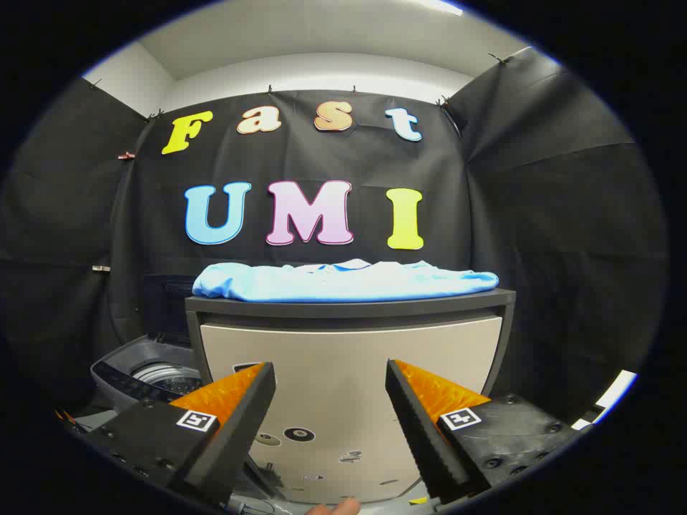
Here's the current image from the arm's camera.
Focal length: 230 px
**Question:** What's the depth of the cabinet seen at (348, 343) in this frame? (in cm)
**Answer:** 22.7 centimetres or so.

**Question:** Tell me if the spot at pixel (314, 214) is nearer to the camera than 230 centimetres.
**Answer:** Yes.

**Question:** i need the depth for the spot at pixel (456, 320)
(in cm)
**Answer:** Around 23.6 centimetres.

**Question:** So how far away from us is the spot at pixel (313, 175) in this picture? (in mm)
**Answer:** Roughly 977 millimetres.

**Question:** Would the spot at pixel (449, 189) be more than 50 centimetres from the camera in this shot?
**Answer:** Yes.

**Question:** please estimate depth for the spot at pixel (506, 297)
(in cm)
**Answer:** About 23.2 centimetres from the camera.

